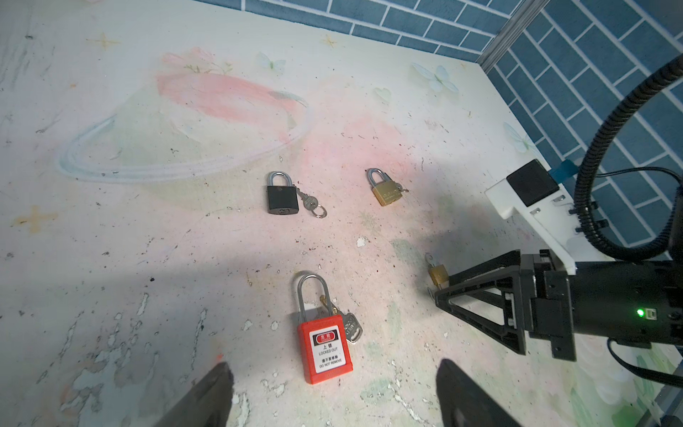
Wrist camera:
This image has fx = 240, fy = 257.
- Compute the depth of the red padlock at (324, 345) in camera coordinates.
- ~20.6 centimetres
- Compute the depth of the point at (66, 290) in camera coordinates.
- ~18.1 centimetres
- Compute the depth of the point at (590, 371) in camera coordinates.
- ~32.9 centimetres
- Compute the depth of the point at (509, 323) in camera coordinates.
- ~20.6 centimetres
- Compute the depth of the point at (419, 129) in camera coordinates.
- ~42.5 centimetres
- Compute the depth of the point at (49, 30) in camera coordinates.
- ~26.4 centimetres
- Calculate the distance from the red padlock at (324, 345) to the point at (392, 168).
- ~25.4 centimetres
